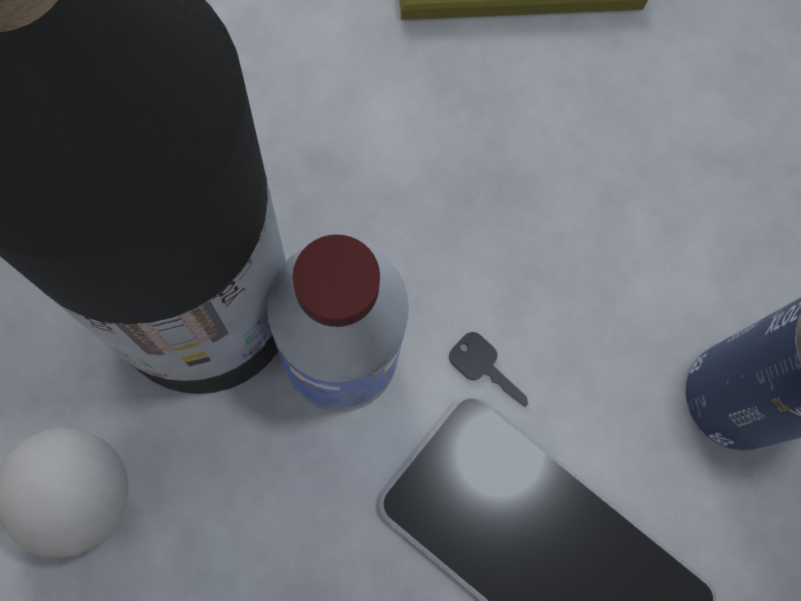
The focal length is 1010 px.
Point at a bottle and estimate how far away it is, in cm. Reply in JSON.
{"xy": [338, 322], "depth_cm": 34.7}
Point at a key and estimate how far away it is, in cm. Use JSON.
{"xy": [482, 364], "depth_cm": 48.9}
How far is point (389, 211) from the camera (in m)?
0.508
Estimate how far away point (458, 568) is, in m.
0.460
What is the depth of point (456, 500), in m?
0.467
